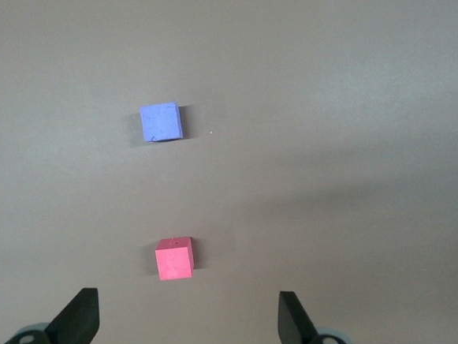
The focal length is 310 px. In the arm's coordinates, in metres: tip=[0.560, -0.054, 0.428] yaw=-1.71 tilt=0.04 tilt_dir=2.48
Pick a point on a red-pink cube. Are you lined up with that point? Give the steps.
Red-pink cube: pixel (175, 256)
Going straight down, the gripper lands at: (207, 197)
Gap right in the image ≈ -0.059 m
Gap up in the image ≈ -0.100 m
Image right, in the arm's axes = (cos(yaw), sin(yaw)) = (cos(-1.71), sin(-1.71)) = (-0.139, -0.990)
Image up, in the arm's axes = (-sin(yaw), cos(yaw)) = (0.990, -0.139)
Move = gap right × image right + gap up × image up = -0.059 × (-0.139, -0.990) + (-0.100) × (0.990, -0.139) = (-0.091, 0.072) m
New position = tip + move = (0.560, -0.054) + (-0.091, 0.072) = (0.469, 0.018) m
Distance to move = √((-0.091)² + 0.072²) = 0.116 m
Lined up (within 0.02 m)? 0.116 ≥ 0.02, so no
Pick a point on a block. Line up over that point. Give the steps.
Block: pixel (161, 120)
Going straight down, the gripper lands at: (207, 197)
Gap right in the image ≈ -0.073 m
Gap up in the image ≈ 0.141 m
Image right, in the arm's axes = (cos(yaw), sin(yaw)) = (cos(-1.71), sin(-1.71)) = (-0.139, -0.990)
Image up, in the arm's axes = (-sin(yaw), cos(yaw)) = (0.990, -0.139)
Move = gap right × image right + gap up × image up = -0.073 × (-0.139, -0.990) + 0.141 × (0.990, -0.139) = (0.150, 0.053) m
New position = tip + move = (0.560, -0.054) + (0.150, 0.053) = (0.710, -0.001) m
Distance to move = √(0.150² + 0.053²) = 0.159 m
Lined up to begin with (within 0.02 m)? 0.159 ≥ 0.02, so no
